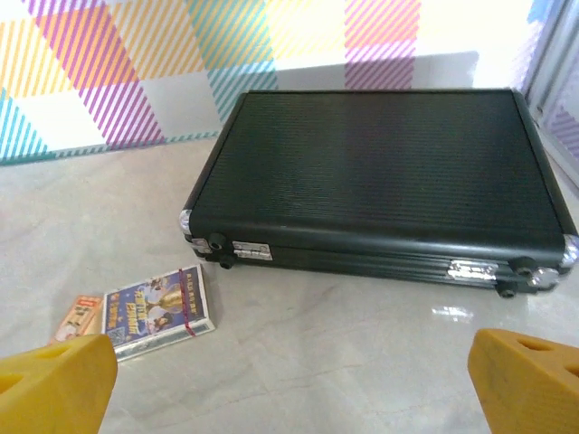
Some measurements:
The black case at pixel <380, 173> appears at a camera distance of 299 mm.
The printed card at pixel <158, 308> lies at a distance from the point at <170, 36> of about 315 mm.
The point at <232, 296> sits 314 mm from the camera.
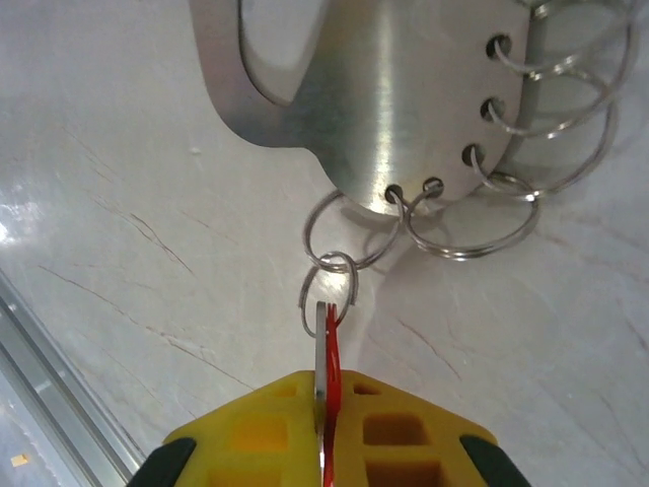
The keys at pixel <325, 334> appears at a camera distance of 72 mm.
The keys at pixel <325, 334> lies at a distance from the point at <382, 193> of about 35 mm.
The point at <378, 441> sits 74 mm from the camera.
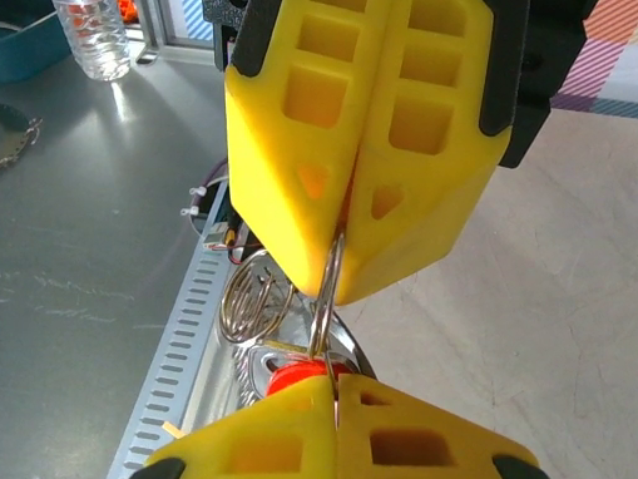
The point at <515, 306> appears at a camera distance of 466 mm.
The point at <247, 453> lies at a distance from the point at <486, 425> of about 375 mm.
The point at <486, 425> sits 398 mm from the camera.
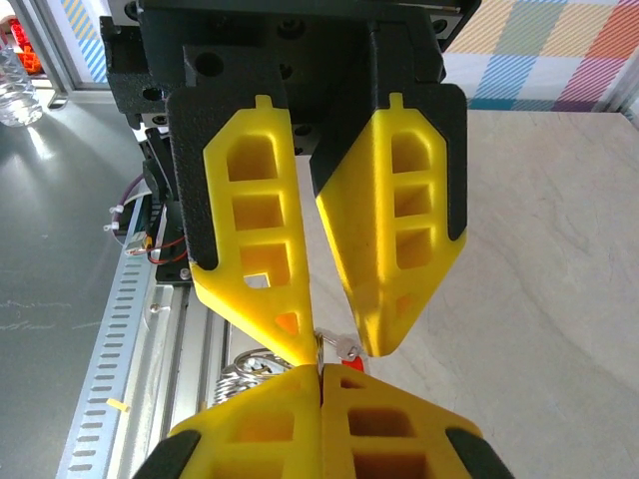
The point at <235, 146> appears at a camera distance of 86 mm.
The point at <51, 230> lies at a distance from the point at <609, 257> of about 721 mm.
The point at <541, 61> sits 704 mm from the camera.
